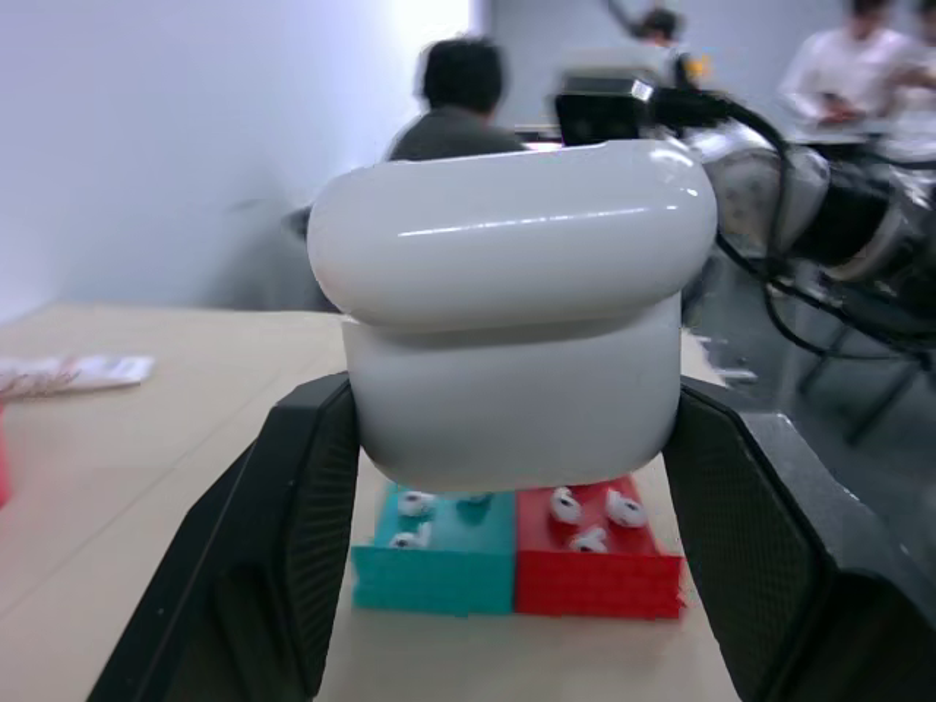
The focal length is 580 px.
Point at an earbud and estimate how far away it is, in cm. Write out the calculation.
Position in the image: (625, 512)
Endpoints: (605, 501), (645, 523)
Apparent span = sqrt((645 - 605)^2 + (523 - 501)^2) = 46 px
True span ≈ 2.5 cm
Distance = focal length * true span / apparent span = 580 * 2.5 / 46 = 31.5 cm
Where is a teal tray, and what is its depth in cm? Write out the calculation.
Position in the image: (462, 576)
Endpoints: (360, 546), (515, 556)
Apparent span = sqrt((515 - 360)^2 + (556 - 546)^2) = 155 px
True span ≈ 7.2 cm
Distance = focal length * true span / apparent span = 580 * 7.2 / 155 = 26.9 cm
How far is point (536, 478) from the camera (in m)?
0.089
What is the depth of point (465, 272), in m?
0.074
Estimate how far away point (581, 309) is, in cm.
7.8
